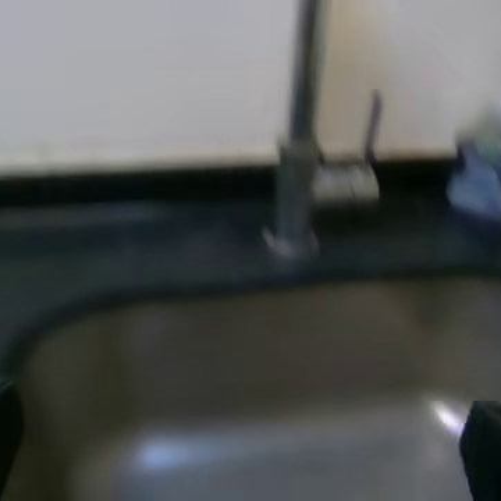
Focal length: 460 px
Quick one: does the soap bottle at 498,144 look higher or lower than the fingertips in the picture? higher
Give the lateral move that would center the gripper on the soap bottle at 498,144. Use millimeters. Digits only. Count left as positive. -236
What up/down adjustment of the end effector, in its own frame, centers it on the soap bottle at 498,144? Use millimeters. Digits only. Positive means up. -34
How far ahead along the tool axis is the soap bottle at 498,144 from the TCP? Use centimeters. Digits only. 36.2
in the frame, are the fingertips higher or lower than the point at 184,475 higher
